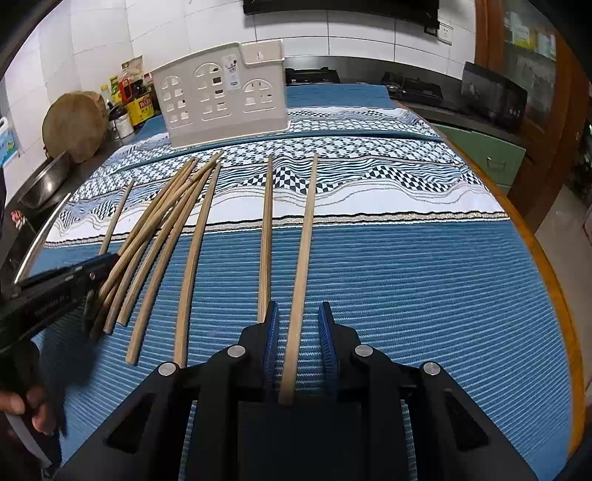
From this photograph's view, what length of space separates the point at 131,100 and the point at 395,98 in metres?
0.920

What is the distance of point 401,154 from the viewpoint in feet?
0.788

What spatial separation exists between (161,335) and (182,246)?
7.6 centimetres

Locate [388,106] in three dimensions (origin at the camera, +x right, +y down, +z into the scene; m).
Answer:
(0.196, -0.305, 0.378)

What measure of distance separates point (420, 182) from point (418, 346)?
166mm

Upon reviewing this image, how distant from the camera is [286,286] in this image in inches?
5.60

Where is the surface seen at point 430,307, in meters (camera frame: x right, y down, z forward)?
(0.086, 0.035, 0.123)

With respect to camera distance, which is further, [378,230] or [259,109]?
[259,109]

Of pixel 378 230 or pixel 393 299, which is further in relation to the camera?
pixel 378 230

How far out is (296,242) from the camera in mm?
164

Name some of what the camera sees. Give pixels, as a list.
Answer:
- black appliance (493, 96)

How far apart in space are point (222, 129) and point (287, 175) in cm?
14.7

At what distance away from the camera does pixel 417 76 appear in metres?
0.756

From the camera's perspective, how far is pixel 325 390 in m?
0.101

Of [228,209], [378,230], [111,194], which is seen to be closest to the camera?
[378,230]

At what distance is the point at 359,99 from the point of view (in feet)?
1.331

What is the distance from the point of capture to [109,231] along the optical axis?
195 mm

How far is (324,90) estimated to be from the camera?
438mm
